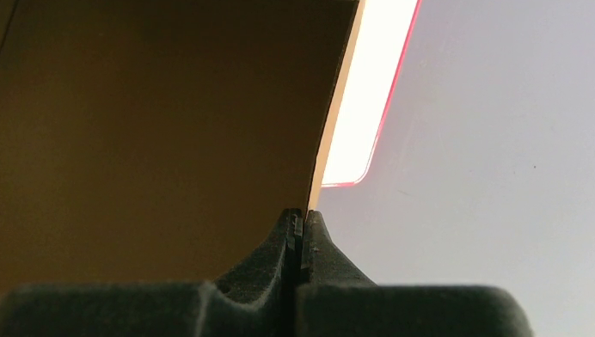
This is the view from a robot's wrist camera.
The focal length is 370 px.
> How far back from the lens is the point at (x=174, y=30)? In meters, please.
0.188 m, roughly.
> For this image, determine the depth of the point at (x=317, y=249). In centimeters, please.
About 9.7 cm from the camera.
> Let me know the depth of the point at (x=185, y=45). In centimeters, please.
I'd say 18.8 cm.
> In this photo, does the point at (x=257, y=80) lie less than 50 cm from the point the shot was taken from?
yes
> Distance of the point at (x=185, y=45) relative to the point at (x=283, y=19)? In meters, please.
Just about 0.050 m.
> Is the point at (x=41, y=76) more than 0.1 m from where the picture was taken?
yes
